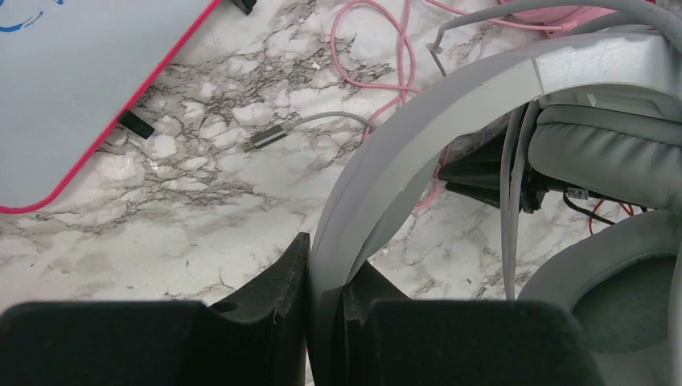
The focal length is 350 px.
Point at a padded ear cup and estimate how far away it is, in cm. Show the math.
Position in the image: (607, 150)
Endpoints: (602, 193), (620, 112)
Span in the image = √((620 - 602)² + (193 - 112)²) = 83 px
Real span ≈ 2.6 cm
Depth = focal length · real span / span in the image = 350 · 2.6 / 83 = 11.0 cm
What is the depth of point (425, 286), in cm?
44.0
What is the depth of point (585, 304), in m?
0.130
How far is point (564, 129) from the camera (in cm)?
11.2
